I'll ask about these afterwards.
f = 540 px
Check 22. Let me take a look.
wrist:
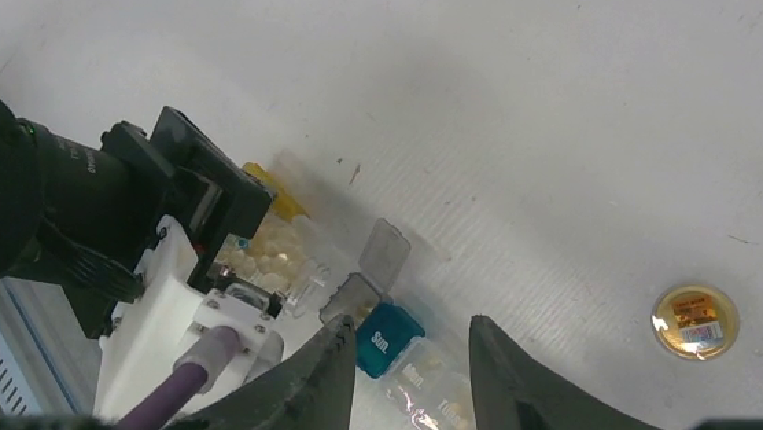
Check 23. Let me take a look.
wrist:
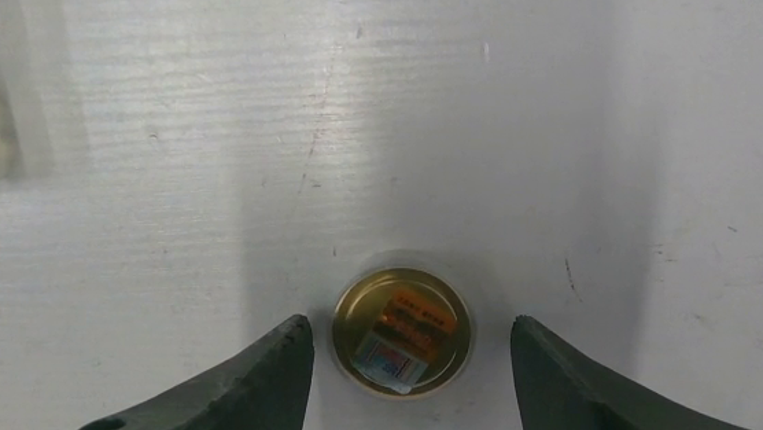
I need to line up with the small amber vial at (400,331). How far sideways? Left: 0.3 cm
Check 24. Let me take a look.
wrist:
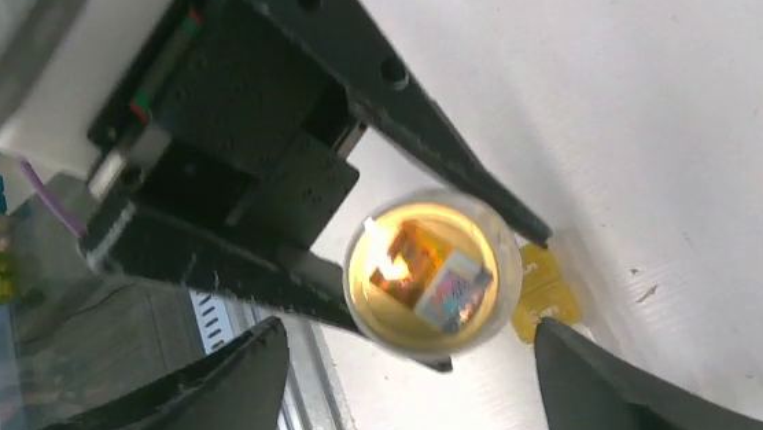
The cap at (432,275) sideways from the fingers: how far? Right: 0.5 cm
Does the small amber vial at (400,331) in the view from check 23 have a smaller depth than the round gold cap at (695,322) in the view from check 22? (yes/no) Yes
